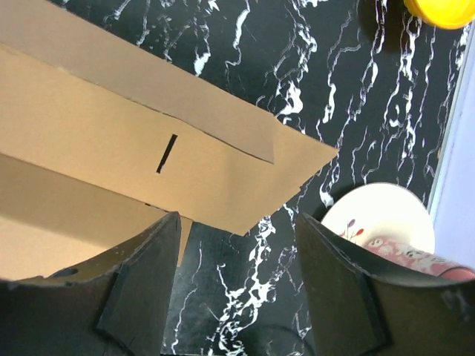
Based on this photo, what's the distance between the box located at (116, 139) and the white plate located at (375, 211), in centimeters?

about 34.8 centimeters

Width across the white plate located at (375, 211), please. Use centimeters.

about 7.7 centimeters

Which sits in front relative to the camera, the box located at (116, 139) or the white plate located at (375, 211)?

the box

